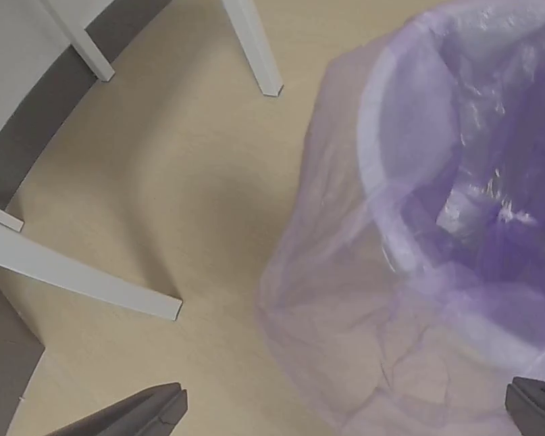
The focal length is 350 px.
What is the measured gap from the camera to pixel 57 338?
449 millimetres

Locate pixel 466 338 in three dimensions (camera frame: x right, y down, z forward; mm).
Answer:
(65, 42, 103)

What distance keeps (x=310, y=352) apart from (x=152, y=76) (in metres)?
0.542

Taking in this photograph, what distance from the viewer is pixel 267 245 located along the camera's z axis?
41.2 cm

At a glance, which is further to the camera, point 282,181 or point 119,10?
point 119,10

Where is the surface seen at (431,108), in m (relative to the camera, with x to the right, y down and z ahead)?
(0.082, -0.058, 0.165)

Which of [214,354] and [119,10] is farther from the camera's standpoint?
[119,10]

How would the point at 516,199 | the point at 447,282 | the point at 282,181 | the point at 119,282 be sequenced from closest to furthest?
the point at 447,282 < the point at 516,199 < the point at 119,282 < the point at 282,181

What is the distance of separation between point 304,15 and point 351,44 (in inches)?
4.93

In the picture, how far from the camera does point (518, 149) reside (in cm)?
22.7

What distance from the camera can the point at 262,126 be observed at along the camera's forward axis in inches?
19.17

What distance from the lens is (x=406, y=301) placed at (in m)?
0.113

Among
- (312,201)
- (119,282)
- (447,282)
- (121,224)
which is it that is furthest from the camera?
(121,224)

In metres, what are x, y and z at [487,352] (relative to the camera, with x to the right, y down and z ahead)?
(0.071, 0.047, 0.100)

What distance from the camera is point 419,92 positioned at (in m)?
0.164

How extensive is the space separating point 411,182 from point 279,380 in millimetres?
280

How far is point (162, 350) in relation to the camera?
15.65 inches

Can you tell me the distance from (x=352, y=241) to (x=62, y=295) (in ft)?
1.612

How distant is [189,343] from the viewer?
0.391 meters

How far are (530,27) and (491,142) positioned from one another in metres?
0.091

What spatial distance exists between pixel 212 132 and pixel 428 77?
0.386 m

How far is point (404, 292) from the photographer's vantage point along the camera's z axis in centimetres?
11.5

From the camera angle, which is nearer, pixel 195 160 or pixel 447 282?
pixel 447 282
